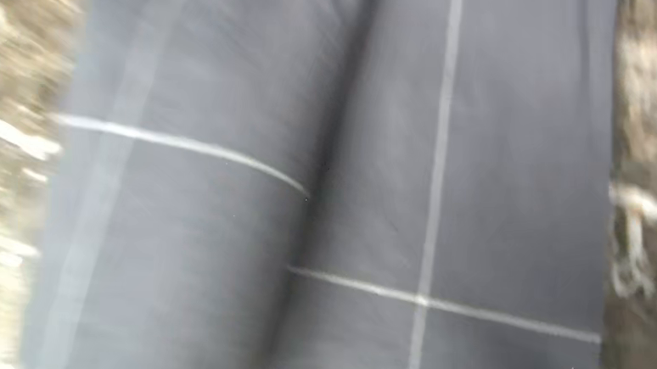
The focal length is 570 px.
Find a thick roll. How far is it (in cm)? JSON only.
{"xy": [181, 164], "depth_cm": 14.4}
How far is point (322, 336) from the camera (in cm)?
17.0
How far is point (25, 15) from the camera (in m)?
0.223
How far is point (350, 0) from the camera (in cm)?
16.2
